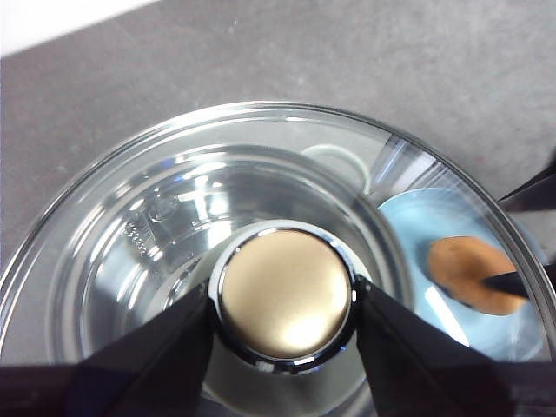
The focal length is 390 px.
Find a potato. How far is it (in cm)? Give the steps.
Location: (469, 271)
Opposite edges: (463, 302), (491, 247)
Size in pixels = √((491 - 463)² + (302 - 247)²) = 62 px
Real size ≈ 6.1 cm
Distance from the camera = focal length × real size / size in pixels = 390 × 6.1 / 62 = 38.4 cm
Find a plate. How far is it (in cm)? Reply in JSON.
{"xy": [408, 218], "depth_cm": 45.9}
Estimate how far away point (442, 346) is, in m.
0.085
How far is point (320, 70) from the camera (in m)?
0.586
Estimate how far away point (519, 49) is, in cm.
65.0
